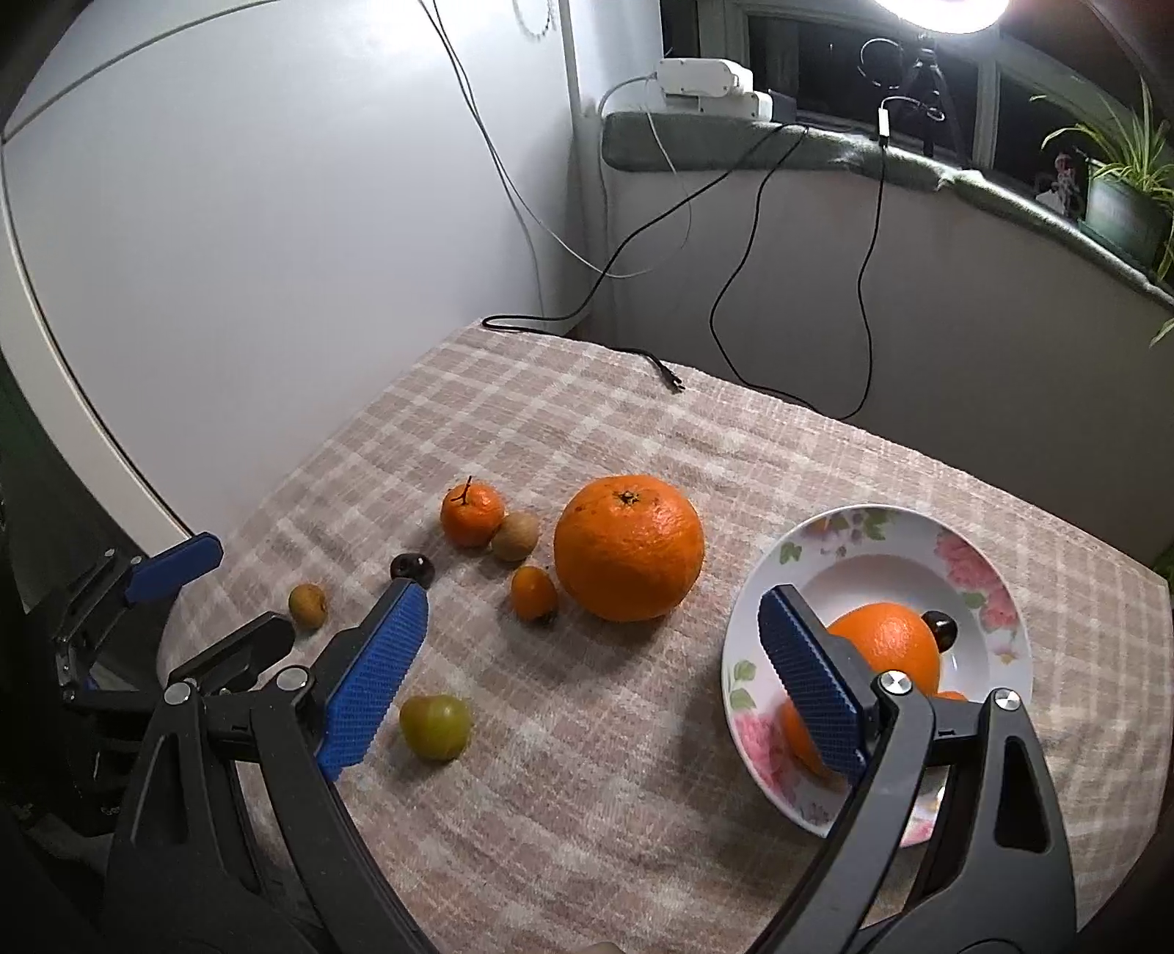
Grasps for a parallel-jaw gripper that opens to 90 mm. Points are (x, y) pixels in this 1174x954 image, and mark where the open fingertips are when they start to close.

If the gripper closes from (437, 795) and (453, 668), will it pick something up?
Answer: Yes

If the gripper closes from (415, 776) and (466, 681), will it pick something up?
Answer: No

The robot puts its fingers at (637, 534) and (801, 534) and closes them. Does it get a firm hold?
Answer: No

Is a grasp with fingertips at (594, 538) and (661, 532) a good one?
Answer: No

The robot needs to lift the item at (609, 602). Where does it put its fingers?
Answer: [[539, 555], [719, 550]]

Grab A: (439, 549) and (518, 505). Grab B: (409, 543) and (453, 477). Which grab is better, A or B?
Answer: A

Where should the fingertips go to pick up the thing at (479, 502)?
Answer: [[460, 578], [515, 476]]

